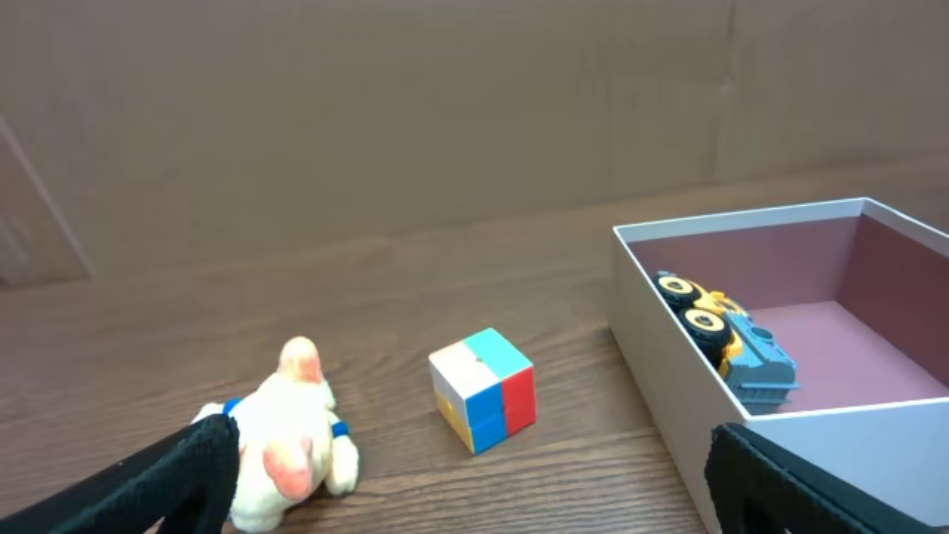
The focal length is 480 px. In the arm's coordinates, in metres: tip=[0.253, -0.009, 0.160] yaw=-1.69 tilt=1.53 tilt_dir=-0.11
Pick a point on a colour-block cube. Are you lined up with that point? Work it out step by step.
Colour-block cube: at (482, 371)
Going straight down, the gripper lands: below the image
Error right in the image ≈ -0.008 m
Error up in the image ≈ 0.157 m
Image right, in the arm's axes = (cos(yaw), sin(yaw)) = (cos(-1.69), sin(-1.69)) = (-0.119, -0.993)
Image up, in the arm's axes = (-sin(yaw), cos(yaw)) = (0.993, -0.119)
Move = error right × image right + error up × image up = -0.008 × (-0.119, -0.993) + 0.157 × (0.993, -0.119) = (0.157, -0.011) m
Goal = tip + move = (0.253, -0.009) + (0.157, -0.011) = (0.410, -0.020) m
Distance to move = √(0.157² + (-0.011)²) = 0.157 m
Lined up (within 0.02 m)? 0.157 ≥ 0.02, so no
